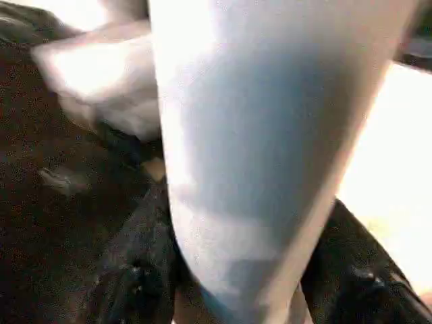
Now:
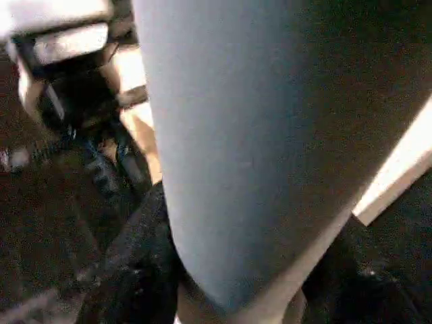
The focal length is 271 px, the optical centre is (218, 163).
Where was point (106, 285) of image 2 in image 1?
on the gripper
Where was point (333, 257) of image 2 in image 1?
on the gripper
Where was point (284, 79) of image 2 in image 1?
moved
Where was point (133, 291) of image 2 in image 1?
on the gripper
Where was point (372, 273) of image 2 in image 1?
on the gripper
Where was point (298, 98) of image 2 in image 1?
moved
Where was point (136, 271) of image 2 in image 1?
on the gripper
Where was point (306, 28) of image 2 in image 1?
moved
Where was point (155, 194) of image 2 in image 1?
on the gripper
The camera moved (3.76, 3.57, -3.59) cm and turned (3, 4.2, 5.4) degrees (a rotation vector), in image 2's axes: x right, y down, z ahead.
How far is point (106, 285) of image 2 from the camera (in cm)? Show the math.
Match in image 1: it moves with the camera, so can't triangulate
Depth ≈ 6.0 cm
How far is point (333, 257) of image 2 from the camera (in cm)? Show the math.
Match in image 1: it moves with the camera, so can't triangulate
Depth ≈ 7.5 cm
